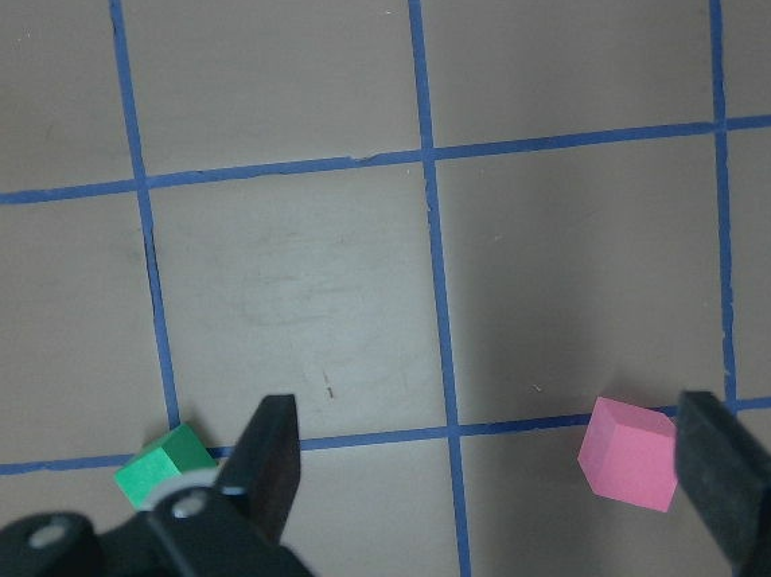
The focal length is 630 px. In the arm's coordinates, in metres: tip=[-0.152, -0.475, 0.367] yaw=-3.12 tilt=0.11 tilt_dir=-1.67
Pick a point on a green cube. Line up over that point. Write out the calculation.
Green cube: at (162, 464)
Going straight down, the gripper lands at: (460, 258)
Offset right in the picture ≈ -0.237 m
Offset up in the picture ≈ -0.156 m
Picture right, in the arm's axes = (cos(yaw), sin(yaw)) = (cos(-3.12), sin(-3.12)) = (-1.000, -0.022)
Picture up, in the arm's axes = (-sin(yaw), cos(yaw)) = (0.022, -1.000)
Move = offset right × picture right + offset up × picture up = -0.237 × (-1.000, -0.022) + (-0.156) × (0.022, -1.000) = (0.234, 0.161) m
New position = tip + move = (-0.152, -0.475) + (0.234, 0.161) = (0.082, -0.314) m
Distance to move = √(0.234² + 0.161²) = 0.284 m
Already lined up (within 0.02 m)? 0.284 ≥ 0.02, so no
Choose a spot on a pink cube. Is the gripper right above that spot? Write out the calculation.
Pink cube: at (629, 453)
Going straight down, the gripper lands at: (460, 258)
Offset right in the picture ≈ 0.123 m
Offset up in the picture ≈ -0.143 m
Picture right, in the arm's axes = (cos(yaw), sin(yaw)) = (cos(-3.12), sin(-3.12)) = (-1.000, -0.022)
Picture up, in the arm's axes = (-sin(yaw), cos(yaw)) = (0.022, -1.000)
Move = offset right × picture right + offset up × picture up = 0.123 × (-1.000, -0.022) + (-0.143) × (0.022, -1.000) = (-0.126, 0.140) m
New position = tip + move = (-0.152, -0.475) + (-0.126, 0.140) = (-0.278, -0.335) m
Distance to move = √((-0.126)² + 0.140²) = 0.188 m
Lined up (within 0.02 m)? 0.188 ≥ 0.02, so no
